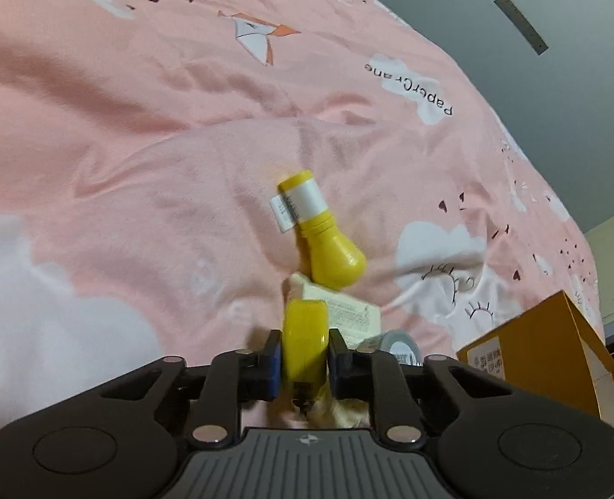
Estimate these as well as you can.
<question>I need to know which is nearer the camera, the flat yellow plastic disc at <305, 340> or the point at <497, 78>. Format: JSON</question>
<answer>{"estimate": "flat yellow plastic disc at <305, 340>"}</answer>
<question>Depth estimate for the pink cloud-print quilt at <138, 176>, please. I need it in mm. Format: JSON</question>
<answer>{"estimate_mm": 151}</answer>
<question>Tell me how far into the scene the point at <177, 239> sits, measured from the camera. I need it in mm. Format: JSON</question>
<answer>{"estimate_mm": 154}</answer>
